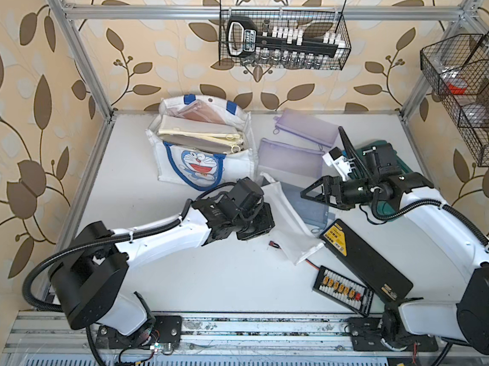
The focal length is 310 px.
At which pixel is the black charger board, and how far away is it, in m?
(356, 296), 0.794 m
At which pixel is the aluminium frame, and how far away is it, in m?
(195, 335), 0.762 m
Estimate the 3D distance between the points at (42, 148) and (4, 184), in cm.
15.6
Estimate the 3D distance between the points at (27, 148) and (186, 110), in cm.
43.6
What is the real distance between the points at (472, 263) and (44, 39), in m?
1.105
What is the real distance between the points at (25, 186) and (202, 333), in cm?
58.6
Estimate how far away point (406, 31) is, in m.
1.005
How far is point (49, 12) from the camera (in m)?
0.913
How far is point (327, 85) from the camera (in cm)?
116.8
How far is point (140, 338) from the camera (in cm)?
65.5
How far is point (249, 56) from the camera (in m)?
0.897
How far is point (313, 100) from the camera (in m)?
1.224
